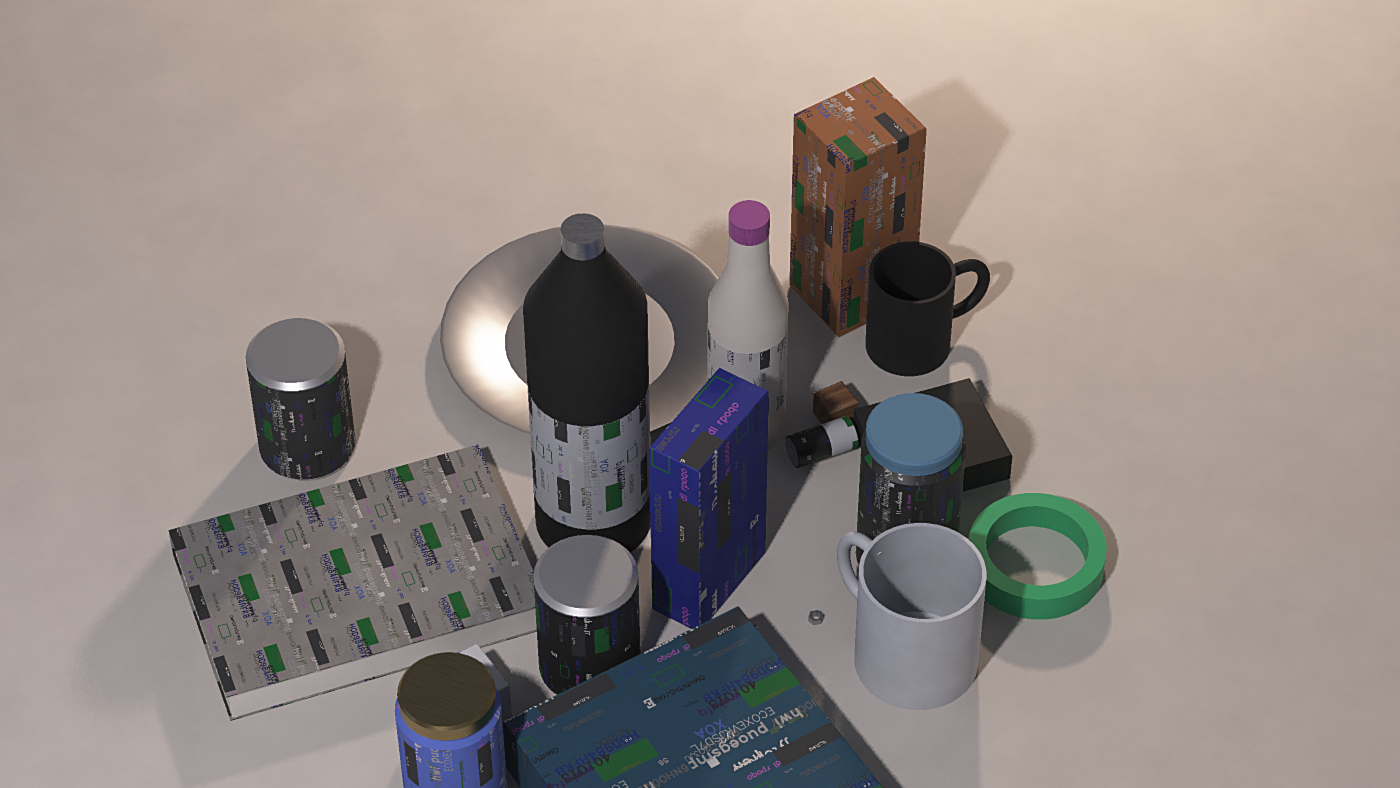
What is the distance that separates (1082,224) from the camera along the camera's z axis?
2780 millimetres

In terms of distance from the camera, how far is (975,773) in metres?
2.414

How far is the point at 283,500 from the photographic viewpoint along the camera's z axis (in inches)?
100.26

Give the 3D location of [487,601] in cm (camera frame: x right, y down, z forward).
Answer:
(-15.5, 15.1, 248.2)

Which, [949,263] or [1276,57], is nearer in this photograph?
[949,263]

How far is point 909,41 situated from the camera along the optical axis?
292.8 centimetres

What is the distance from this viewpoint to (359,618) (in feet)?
8.109

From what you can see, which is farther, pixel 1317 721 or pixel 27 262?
pixel 27 262

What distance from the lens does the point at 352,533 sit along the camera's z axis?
2525mm

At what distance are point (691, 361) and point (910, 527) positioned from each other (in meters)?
0.305

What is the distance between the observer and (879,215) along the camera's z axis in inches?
103.15

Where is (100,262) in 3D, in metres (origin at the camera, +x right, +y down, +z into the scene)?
(-0.485, -0.106, 2.753)

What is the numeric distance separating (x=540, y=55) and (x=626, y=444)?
22.46 inches

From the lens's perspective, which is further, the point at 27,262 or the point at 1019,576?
the point at 27,262

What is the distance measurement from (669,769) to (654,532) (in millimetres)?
187

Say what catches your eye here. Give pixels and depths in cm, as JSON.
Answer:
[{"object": "box", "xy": [708, 498], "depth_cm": 239.9}, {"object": "cube", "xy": [834, 403], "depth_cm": 261.5}]

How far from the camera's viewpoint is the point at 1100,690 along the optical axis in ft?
8.081

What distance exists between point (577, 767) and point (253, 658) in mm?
265
